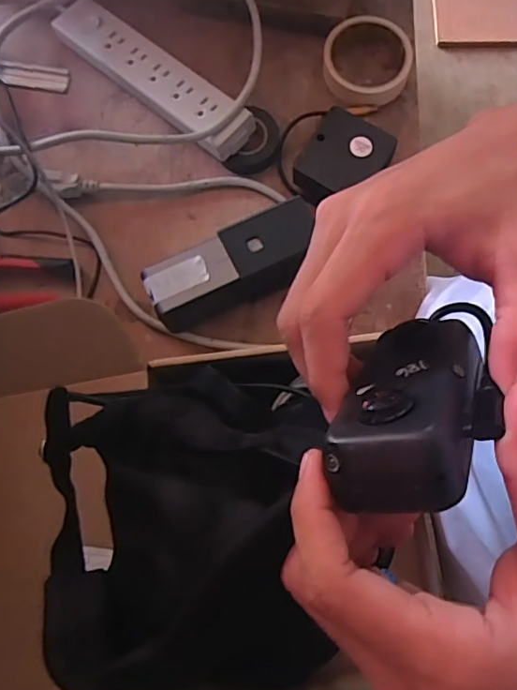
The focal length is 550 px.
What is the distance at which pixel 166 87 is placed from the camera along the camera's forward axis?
534 mm

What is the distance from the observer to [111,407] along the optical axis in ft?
1.127

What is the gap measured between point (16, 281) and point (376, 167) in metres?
0.357

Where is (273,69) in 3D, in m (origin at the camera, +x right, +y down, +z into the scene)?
(0.017, -0.293, 0.574)

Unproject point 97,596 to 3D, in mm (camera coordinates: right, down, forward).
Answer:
(-87, 137, 317)

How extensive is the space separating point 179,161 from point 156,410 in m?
0.315

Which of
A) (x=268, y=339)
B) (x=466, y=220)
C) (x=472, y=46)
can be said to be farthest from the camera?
(x=472, y=46)

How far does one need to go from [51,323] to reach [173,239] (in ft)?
0.504

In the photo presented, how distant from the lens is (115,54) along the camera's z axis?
55.4 centimetres

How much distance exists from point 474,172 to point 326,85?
0.399 metres

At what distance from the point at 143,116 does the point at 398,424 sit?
0.500 metres

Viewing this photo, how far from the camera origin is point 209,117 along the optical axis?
1.696 feet

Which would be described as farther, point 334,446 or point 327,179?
point 327,179

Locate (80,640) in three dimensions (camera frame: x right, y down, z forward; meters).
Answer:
(-0.088, 0.147, 0.292)

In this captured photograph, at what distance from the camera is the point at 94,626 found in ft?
0.987

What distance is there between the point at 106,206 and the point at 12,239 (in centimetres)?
9.5

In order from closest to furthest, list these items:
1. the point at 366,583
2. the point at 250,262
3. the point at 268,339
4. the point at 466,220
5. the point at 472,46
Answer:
the point at 366,583 → the point at 466,220 → the point at 250,262 → the point at 268,339 → the point at 472,46

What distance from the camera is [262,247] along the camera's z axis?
0.472 m

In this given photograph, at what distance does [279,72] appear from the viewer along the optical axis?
574mm

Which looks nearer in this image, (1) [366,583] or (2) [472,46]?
(1) [366,583]

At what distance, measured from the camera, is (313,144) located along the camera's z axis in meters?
0.505

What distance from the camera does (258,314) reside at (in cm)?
52.6

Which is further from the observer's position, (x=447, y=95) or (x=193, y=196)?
(x=447, y=95)
